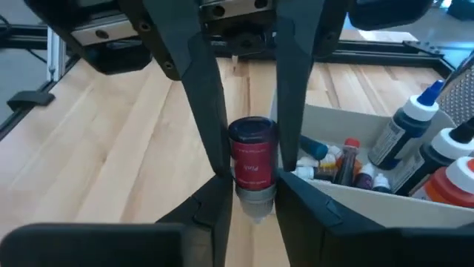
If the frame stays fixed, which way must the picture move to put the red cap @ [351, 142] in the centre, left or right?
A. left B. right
A

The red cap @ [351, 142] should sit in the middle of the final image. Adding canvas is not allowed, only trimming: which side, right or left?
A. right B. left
B

